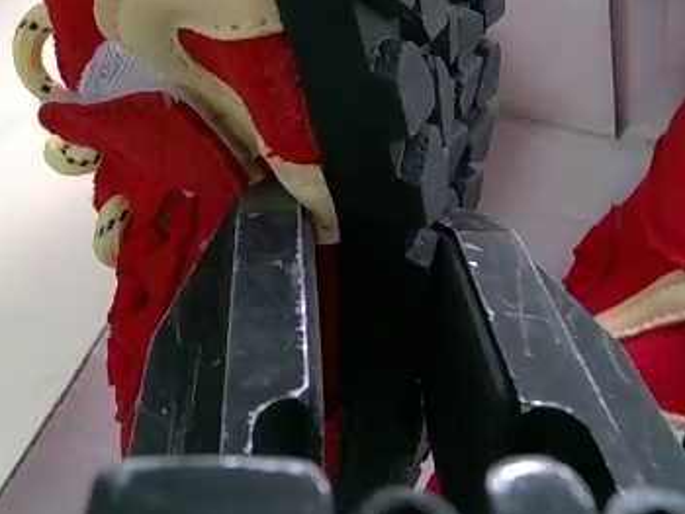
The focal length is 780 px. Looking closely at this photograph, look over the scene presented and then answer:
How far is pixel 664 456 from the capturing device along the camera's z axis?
2.48 inches

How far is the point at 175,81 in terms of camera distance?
9.0cm

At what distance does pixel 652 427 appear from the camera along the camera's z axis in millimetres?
65

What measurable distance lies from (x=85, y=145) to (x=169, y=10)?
49 millimetres

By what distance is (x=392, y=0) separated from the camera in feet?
0.231

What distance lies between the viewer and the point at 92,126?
4.37 inches

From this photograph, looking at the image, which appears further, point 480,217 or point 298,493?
point 480,217

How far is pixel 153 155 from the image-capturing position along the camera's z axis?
105mm

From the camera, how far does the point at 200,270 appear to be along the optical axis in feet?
0.242

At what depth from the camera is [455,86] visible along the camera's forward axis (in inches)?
3.60

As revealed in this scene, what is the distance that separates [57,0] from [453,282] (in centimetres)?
6.0

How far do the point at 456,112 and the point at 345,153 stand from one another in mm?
23

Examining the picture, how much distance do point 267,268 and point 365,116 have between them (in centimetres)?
1.8

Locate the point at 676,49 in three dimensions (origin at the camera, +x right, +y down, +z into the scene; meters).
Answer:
(0.105, -0.066, 0.241)

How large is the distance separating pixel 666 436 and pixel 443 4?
0.156 ft

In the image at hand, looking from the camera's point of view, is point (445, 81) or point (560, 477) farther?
point (445, 81)

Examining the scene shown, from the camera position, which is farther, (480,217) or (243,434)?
(480,217)

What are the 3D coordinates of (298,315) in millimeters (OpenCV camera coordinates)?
(-4, 5, 67)

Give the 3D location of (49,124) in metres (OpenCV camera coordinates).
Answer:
(-0.047, -0.021, 0.120)

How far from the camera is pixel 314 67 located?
0.241 ft
